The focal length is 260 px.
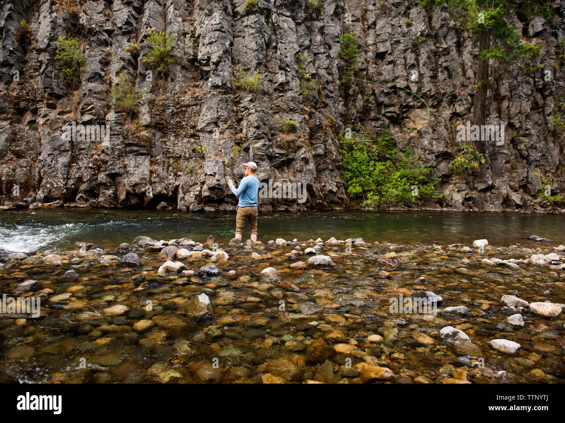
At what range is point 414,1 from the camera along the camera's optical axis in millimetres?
23511

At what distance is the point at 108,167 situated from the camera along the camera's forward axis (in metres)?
14.8

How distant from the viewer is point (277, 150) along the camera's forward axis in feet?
50.7

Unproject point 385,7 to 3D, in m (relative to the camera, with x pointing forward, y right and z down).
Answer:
(23.87, 9.49, -18.74)

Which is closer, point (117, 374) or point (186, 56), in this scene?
point (117, 374)

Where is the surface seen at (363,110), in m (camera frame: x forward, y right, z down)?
(22.48, 6.99, -8.75)

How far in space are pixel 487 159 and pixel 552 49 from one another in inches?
589

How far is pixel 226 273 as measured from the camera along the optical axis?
397cm

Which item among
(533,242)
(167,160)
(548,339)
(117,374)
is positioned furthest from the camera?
(167,160)

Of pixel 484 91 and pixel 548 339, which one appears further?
pixel 484 91

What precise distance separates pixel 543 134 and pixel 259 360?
30.9 metres

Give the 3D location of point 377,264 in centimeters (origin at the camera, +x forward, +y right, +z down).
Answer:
(465, 169, 96)

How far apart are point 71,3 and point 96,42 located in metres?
4.21

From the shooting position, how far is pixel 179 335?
2.16m

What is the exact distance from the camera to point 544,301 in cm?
302

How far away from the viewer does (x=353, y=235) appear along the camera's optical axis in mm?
8303

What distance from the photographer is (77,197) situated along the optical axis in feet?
49.4

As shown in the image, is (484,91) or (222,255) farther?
(484,91)

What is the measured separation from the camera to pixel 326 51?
69.3ft

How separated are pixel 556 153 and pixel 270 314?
1208 inches

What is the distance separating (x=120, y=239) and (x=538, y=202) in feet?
88.6

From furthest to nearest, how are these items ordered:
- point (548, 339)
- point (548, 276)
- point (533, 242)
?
point (533, 242), point (548, 276), point (548, 339)

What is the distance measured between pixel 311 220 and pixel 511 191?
1830 centimetres
